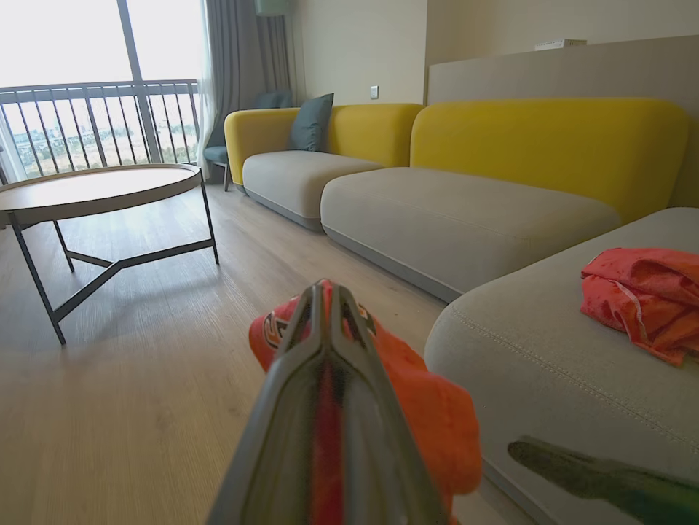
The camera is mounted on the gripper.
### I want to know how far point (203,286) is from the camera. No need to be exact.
That's 146 centimetres.

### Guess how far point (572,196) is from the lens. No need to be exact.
118 centimetres, roughly.

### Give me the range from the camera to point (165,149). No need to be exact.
The depth is 319 centimetres.

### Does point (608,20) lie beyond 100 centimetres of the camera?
Yes.

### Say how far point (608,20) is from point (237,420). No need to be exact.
Best guess: 213 centimetres.

